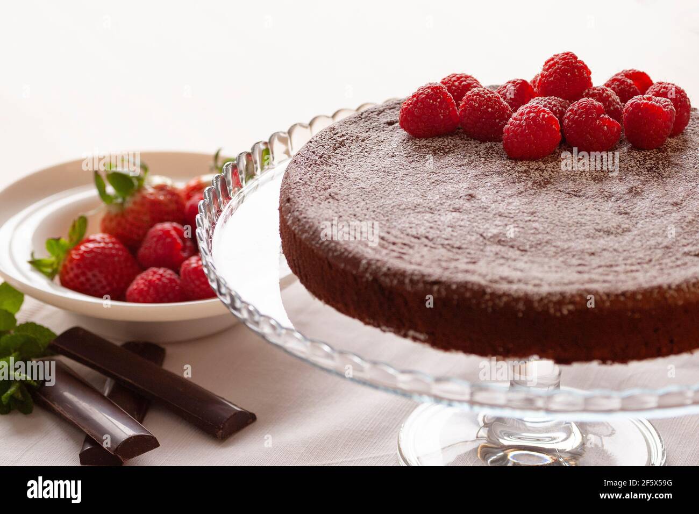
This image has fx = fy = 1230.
(1) please estimate depth for the chocolate piece located at (154, 383)
Use cm.
Solution: 48.8
(2) Is the strawberry located at (90, 262) nearer than 20 centimetres to the camera or not?
Solution: No.
(3) Compared with the cake stand base located at (523, 441), is the spot at pixel (114, 175) closer to the camera?
Solution: No.
(4) Guess how far the spot at pixel (687, 240) is from the lens. Use cm.
Solution: 40.1
(5) How far from the camera would you say the raspberry located at (590, 127) is? Use cm.
Solution: 44.4
(6) Compute the depth of the spot at pixel (61, 394) in camera coordinates. Use cm.
Solution: 48.3
